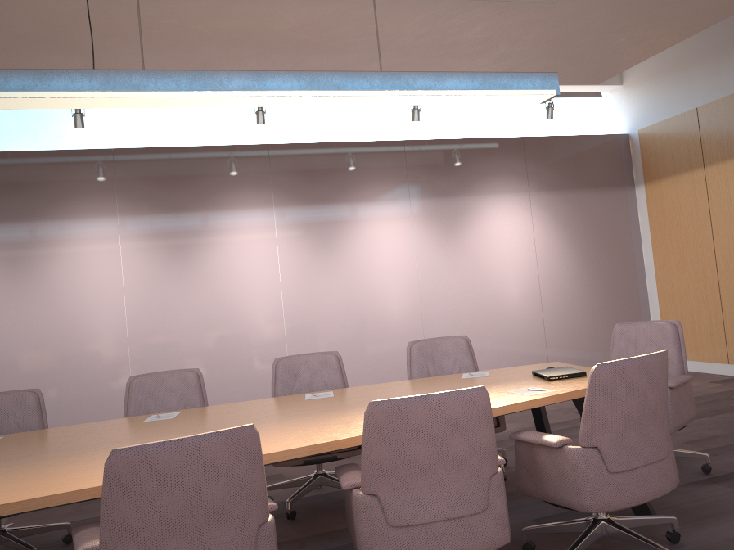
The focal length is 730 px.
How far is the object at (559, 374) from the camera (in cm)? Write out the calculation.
Edge pixels: (533, 375), (583, 370)
Real size ≈ 29.1 cm
Size in pixels = sqrt((583 - 533)^2 + (375 - 370)^2) = 50 px
Depth = focal length * real size / size in pixels = 730 * 29.1 / 50 = 424.9 cm
